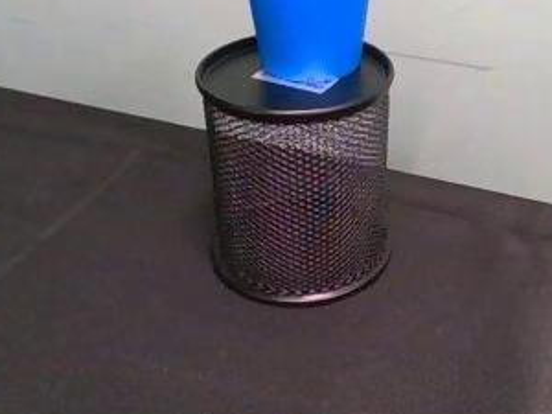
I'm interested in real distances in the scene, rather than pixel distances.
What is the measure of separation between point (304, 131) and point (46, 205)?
0.189 metres

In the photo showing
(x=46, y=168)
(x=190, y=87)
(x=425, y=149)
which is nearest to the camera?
(x=46, y=168)

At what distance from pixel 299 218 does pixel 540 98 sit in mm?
402

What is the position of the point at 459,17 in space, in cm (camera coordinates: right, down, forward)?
(15.8, -16.4, 61.7)

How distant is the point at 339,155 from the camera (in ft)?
0.940

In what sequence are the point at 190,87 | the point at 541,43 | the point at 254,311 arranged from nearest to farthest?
1. the point at 254,311
2. the point at 541,43
3. the point at 190,87

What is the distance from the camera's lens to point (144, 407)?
0.287 m

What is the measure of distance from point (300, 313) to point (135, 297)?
0.256 ft

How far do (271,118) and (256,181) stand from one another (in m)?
0.031

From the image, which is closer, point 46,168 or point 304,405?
point 304,405

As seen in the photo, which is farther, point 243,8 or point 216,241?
point 243,8

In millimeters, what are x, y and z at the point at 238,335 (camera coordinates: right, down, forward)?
(-16, 56, 316)

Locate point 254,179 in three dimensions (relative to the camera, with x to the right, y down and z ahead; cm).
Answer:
(-0.8, -1.1, 29.7)

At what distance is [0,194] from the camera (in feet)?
1.369

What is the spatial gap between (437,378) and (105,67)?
2.195 feet

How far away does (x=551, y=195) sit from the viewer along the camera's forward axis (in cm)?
66.7

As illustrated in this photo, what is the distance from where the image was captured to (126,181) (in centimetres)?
42.1

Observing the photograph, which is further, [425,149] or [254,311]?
[425,149]

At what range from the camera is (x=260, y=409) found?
0.926ft

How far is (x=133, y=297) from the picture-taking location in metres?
0.341

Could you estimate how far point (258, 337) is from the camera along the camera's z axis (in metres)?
0.314

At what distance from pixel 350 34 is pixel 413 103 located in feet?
1.335

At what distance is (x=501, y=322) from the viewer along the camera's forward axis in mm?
311
